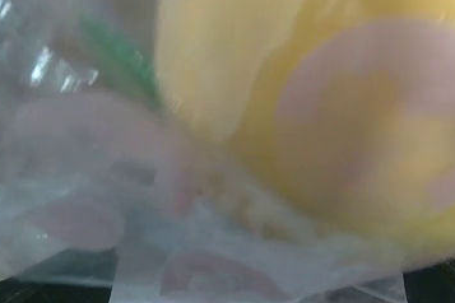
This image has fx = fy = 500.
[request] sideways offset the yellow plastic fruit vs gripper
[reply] Right 1.4 inches.
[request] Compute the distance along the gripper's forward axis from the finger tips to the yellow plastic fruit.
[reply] 0.4 inches.
